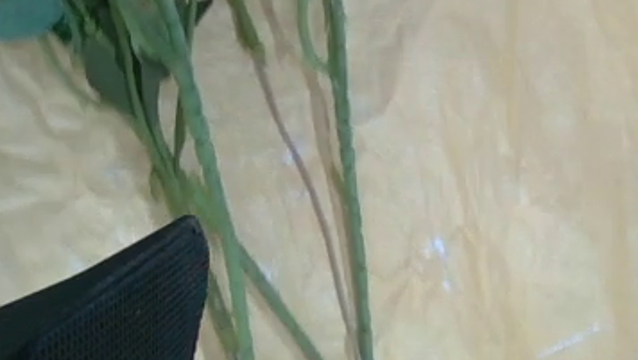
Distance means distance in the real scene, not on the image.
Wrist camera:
the point at x=300, y=147 ↔ the point at x=244, y=135 distance ... 2.2 cm.
dist the point at x=232, y=174 to the point at x=576, y=153 ... 16.7 cm.
Euclidean the point at x=70, y=9–the point at x=29, y=8 ... 1.1 cm.
distance camera to the point at x=244, y=350 ... 29.7 cm.
camera range to the point at x=300, y=147 ... 30.1 cm.
the point at x=244, y=135/the point at x=29, y=8 farther from lens ... The point at x=244, y=135.
the point at x=70, y=9 depth ... 23.9 cm.
the point at x=576, y=153 observed depth ... 35.7 cm.
